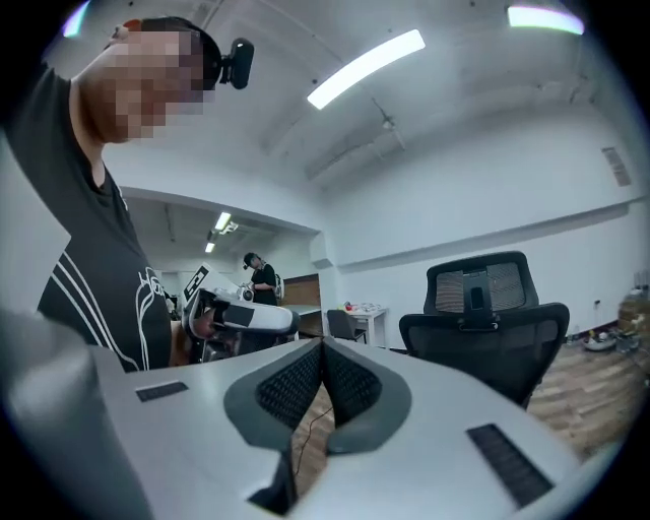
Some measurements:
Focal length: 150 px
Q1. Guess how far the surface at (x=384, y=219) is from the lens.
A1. roughly 2.13 m

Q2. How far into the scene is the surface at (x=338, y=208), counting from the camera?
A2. roughly 2.71 m

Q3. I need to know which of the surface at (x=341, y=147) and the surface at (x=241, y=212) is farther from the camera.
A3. the surface at (x=341, y=147)

